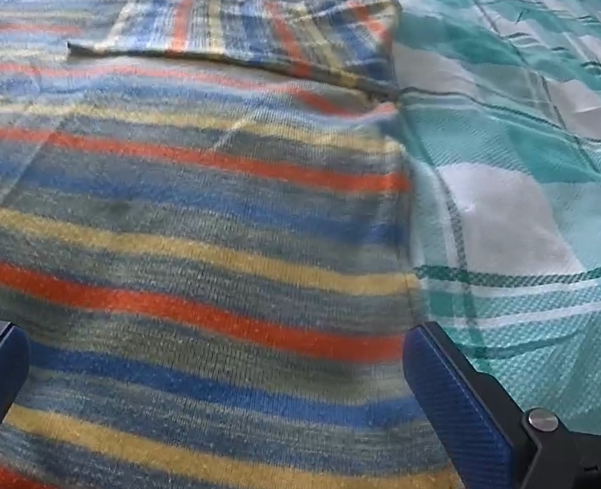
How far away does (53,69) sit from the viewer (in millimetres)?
229

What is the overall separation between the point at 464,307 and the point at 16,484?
6.54 inches

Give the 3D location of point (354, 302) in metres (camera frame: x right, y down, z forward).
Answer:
(0.020, 0.021, 0.158)

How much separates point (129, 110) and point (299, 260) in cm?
11.7

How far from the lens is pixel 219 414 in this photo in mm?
125

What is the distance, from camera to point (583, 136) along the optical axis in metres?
0.293

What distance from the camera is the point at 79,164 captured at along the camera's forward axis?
0.172m

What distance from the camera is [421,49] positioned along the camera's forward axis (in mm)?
336

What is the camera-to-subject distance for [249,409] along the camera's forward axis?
128 millimetres

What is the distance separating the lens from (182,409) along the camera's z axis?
4.82 inches

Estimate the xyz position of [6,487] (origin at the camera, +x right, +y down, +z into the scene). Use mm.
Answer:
(-81, 76, 94)

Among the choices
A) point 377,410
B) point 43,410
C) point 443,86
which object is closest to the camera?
point 43,410

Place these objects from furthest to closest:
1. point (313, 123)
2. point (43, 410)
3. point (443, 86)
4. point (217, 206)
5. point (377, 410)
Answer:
point (443, 86) → point (313, 123) → point (217, 206) → point (377, 410) → point (43, 410)

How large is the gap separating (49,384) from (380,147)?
0.175 metres

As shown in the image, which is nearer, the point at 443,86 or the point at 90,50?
the point at 90,50

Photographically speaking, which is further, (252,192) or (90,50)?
(90,50)

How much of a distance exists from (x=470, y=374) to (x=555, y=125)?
289 mm

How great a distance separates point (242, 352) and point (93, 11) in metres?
0.315

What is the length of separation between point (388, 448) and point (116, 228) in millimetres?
124

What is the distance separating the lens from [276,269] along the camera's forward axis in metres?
0.160

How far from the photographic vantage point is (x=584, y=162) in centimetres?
26.5

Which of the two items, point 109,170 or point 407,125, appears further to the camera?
point 407,125

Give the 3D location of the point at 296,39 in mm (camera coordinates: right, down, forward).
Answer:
(1, -148, 297)
